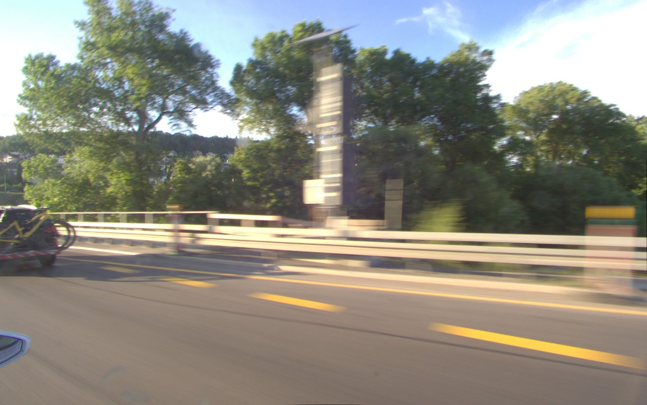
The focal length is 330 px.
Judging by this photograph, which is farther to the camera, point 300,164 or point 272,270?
point 300,164

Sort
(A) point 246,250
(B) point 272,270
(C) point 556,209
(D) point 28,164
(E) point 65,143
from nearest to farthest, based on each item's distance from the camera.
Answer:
(B) point 272,270, (A) point 246,250, (E) point 65,143, (D) point 28,164, (C) point 556,209

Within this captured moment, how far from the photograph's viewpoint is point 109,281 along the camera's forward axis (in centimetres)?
694

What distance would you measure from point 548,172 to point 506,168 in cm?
1094

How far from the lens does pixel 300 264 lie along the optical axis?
852 centimetres

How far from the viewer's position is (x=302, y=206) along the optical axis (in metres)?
41.1

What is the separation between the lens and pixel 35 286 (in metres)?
6.56

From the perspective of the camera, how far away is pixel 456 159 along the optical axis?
53887 mm

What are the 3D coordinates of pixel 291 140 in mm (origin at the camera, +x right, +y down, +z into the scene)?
(-4298, -8725, 44006)

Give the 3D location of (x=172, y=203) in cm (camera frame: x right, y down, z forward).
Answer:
(-1650, -55, 3593)

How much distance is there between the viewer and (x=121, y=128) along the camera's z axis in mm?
38976

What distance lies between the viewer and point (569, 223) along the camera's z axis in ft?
165

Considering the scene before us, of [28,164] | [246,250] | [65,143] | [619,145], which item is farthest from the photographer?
[619,145]

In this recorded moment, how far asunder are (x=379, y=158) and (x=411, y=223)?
7.85 meters

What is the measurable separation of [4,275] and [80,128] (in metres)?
32.5

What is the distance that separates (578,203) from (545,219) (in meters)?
4.94

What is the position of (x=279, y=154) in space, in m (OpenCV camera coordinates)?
(-5.99, -6.94, 44.40)

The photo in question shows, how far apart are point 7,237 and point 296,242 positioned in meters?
6.14

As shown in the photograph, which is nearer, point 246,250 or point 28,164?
point 246,250

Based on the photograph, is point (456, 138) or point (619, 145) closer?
point (456, 138)

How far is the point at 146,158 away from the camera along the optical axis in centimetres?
3598

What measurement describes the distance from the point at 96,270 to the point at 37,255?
5.23 feet

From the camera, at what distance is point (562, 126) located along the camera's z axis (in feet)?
229
